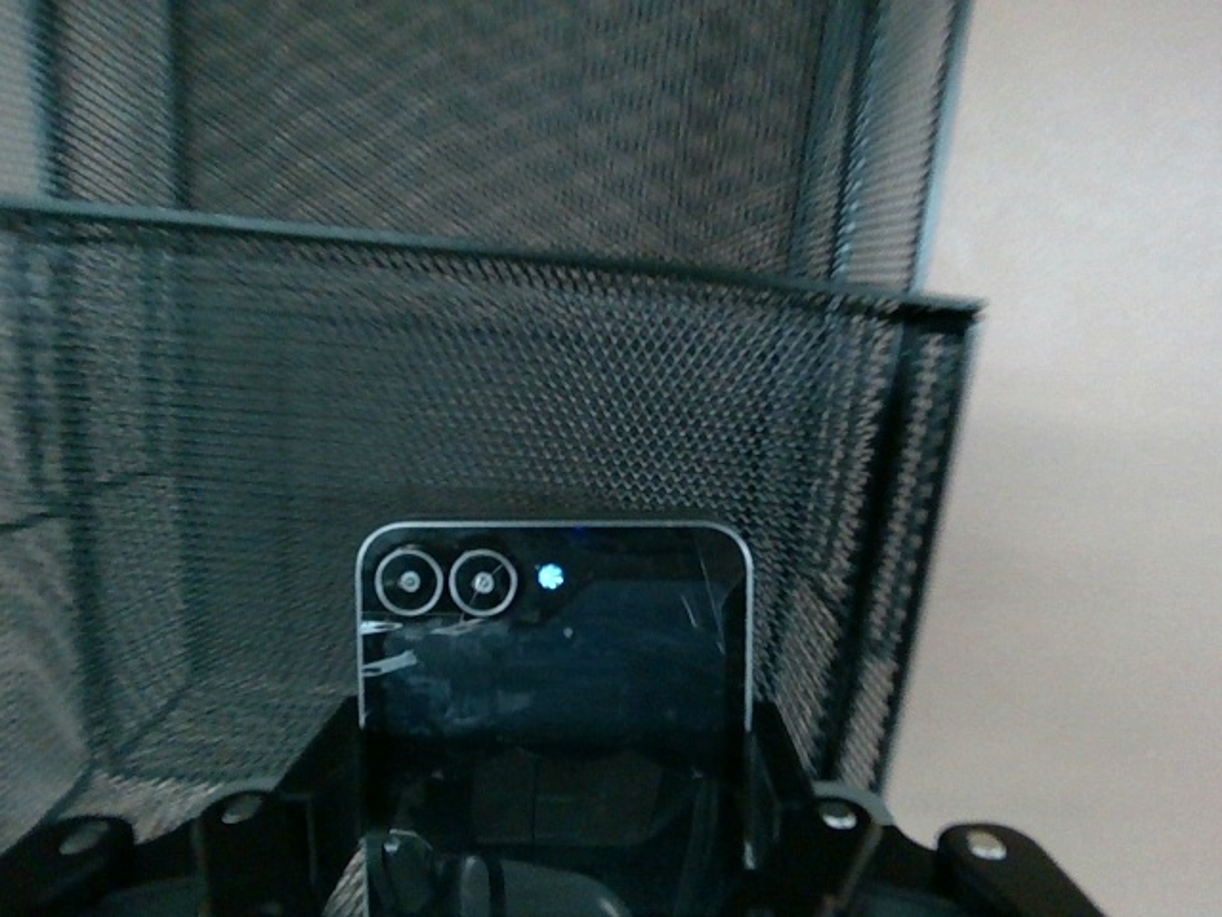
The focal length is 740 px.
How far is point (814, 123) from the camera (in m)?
0.276
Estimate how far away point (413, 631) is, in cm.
13.4
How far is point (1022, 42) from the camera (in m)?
0.277
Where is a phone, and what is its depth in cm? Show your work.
Position in the image: (558, 667)
Opposite edges: (361, 719), (749, 719)
Apparent span = 749 - 361 = 388 px
Physical span ≈ 7.2 cm
Distance = focal length × physical span / apparent span = 740 × 7.2 / 388 = 13.7 cm
